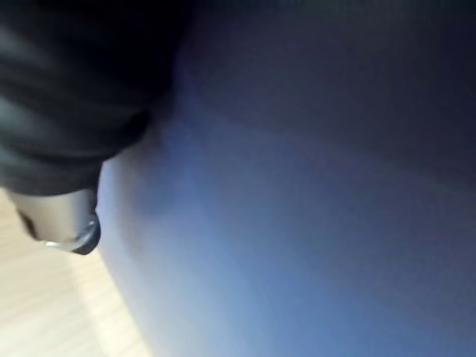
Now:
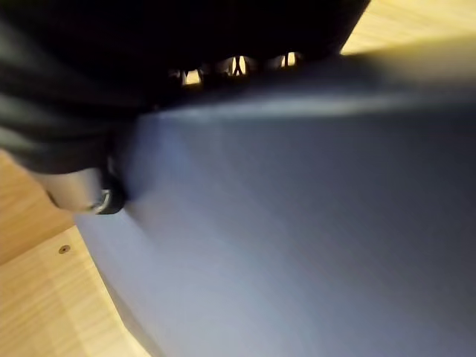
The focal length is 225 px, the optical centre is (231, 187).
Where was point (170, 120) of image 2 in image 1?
moved
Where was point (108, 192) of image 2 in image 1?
on the gripper
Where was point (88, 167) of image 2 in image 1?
on the gripper
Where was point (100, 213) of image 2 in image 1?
on the gripper
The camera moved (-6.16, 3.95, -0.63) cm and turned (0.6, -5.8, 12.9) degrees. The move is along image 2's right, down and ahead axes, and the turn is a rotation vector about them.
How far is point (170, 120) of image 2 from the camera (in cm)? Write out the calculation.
Same point in image 1: it moved, so can't triangulate
Depth by eye ≈ 6.2 cm
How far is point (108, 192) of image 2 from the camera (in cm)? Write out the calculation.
Same point in image 1: it moves with the camera, so can't triangulate
Depth by eye ≈ 8.6 cm
